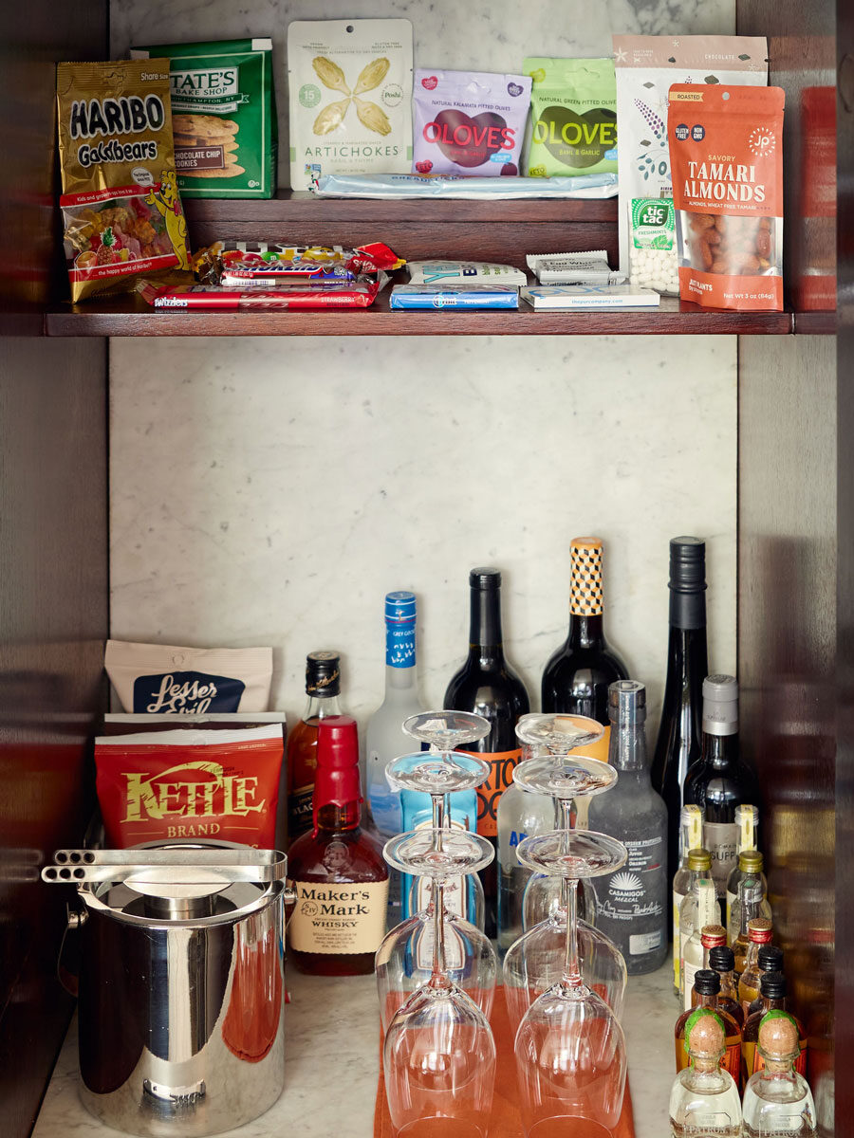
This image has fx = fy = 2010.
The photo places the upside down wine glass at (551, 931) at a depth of 1.48 meters.
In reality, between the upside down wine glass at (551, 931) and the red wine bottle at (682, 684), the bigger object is the red wine bottle.
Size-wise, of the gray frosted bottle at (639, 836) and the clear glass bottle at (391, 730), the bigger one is the clear glass bottle.
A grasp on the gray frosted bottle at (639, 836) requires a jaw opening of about 0.06 meters.
